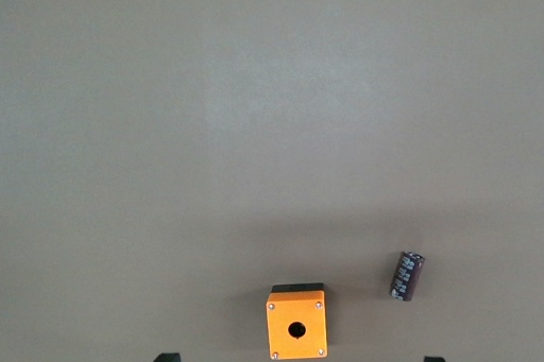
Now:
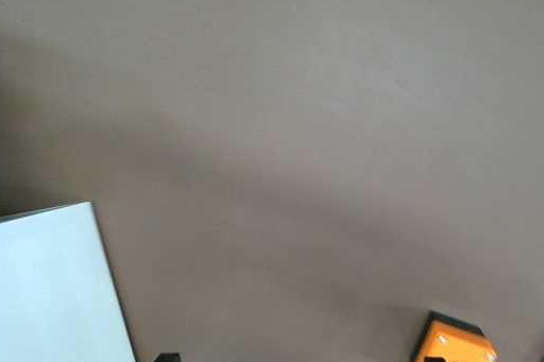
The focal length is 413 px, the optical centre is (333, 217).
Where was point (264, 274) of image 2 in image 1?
[117, 312]
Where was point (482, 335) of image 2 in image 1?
[320, 289]
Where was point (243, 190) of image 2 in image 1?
[65, 247]
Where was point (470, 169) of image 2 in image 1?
[242, 149]
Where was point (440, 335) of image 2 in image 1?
[269, 304]
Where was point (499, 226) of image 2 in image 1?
[293, 187]
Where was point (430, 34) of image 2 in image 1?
[153, 51]
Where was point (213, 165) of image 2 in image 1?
[29, 236]
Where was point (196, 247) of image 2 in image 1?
[49, 313]
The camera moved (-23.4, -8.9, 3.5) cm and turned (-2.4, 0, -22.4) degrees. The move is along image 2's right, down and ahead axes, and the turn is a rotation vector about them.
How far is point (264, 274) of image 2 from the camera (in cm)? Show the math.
Same point in image 1: (117, 312)
Lens distortion: small
Without the rotation = (117, 312) rotated by (2.4, 0, 22.4) degrees = (101, 206)
Disparity in x = 101 - 264 = -163 px
Pixels from centre = 101 - 333 = -232 px
Depth = (focal length * move right - pixels from centre * move ahead) / disparity = (413 * (-23.4) - (-232) * 3.5) / (-163) = (-9664.2 - (-812)) / (-163) = -8852.2 / (-163) = 54.3 cm
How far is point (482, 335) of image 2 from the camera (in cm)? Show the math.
Same point in image 1: (320, 289)
Lens distortion: small
Without the rotation = (320, 289) rotated by (2.4, 0, 22.4) degrees = (297, 261)
Disparity in x = 297 - 482 = -185 px
Pixels from centre = 297 - 333 = -36 px
Depth = (focal length * move right - pixels from centre * move ahead) / disparity = (413 * (-23.4) - (-36) * 3.5) / (-185) = (-9664.2 - (-126)) / (-185) = -9538.2 / (-185) = 51.6 cm
